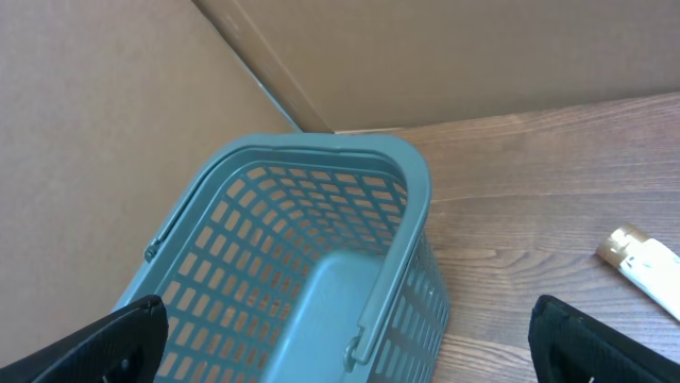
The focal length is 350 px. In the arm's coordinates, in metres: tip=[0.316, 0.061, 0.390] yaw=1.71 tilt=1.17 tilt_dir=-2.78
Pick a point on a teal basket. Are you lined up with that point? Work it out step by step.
Teal basket: at (409, 197)
Spot straight below the gripper: below the picture
Error right in the picture ≈ -0.002 m
Error up in the picture ≈ 0.121 m
Picture right, in the arm's axes = (cos(yaw), sin(yaw)) = (cos(1.71), sin(1.71)) = (-0.139, 0.990)
Picture up, in the arm's axes = (-sin(yaw), cos(yaw)) = (-0.990, -0.139)
Move = error right × picture right + error up × picture up = -0.002 × (-0.139, 0.990) + 0.121 × (-0.990, -0.139) = (-0.120, -0.019) m
Target = tip + move = (0.316, 0.061) + (-0.120, -0.019) = (0.196, 0.042) m
Distance to move = √((-0.120)² + (-0.019)²) = 0.121 m
Lined up (within 0.02 m)? 0.121 ≥ 0.02, so no
